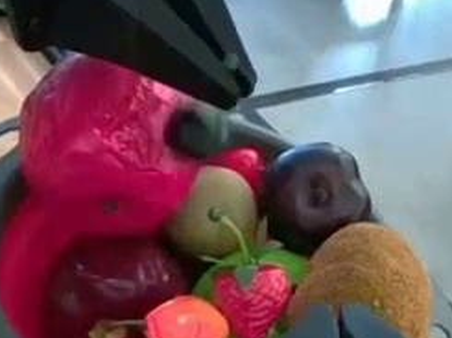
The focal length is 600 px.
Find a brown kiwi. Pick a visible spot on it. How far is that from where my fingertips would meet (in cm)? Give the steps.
Where the fingertips would meet: at (350, 336), depth ~ 10.9 cm
Brown kiwi: at (366, 272), depth ~ 23.8 cm
Ahead = object depth - fingertip depth = 23.8 - 10.9 = 12.9 cm
Right of the fingertips ~ 1.9 cm
Down from the fingertips ~ -0.3 cm
Total distance = sqrt(ahead**2 + right**2 + down**2) = sqrt(12.9**2 + 1.9**2 + (-0.3)**2) = 13.0 cm
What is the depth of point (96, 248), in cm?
26.4
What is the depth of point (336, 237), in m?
0.26
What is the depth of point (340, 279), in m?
0.24
